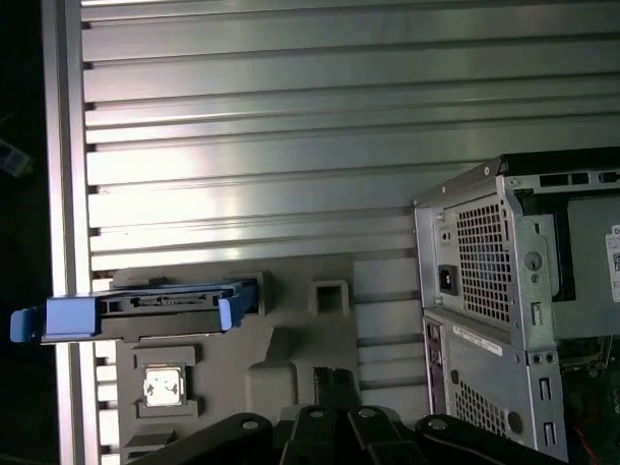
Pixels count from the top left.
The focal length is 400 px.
### Depth estimate for the spot at pixel (15,245), please. Measure in inches.
46

### Which is closer to where the photo was taken from, the disk at (134,314) or the small chip at (166,384)?
disk

### How much farther into the scene does the spot at pixel (54,406) lie than the spot at pixel (613,402)? Measure in inches.
31

### How far back from the lens is the spot at pixel (348,84)? Measure in inches.
15

### For the spot at pixel (34,372) and the spot at pixel (65,202), whose distance to the camera is larger?
spot at pixel (34,372)

### For this image, determine the depth of the spot at pixel (594,127). Measure in inches.
15

### What's the 3D distance the small chip at (166,384) to the spot at pixel (34,372)? Measure in inches.
43

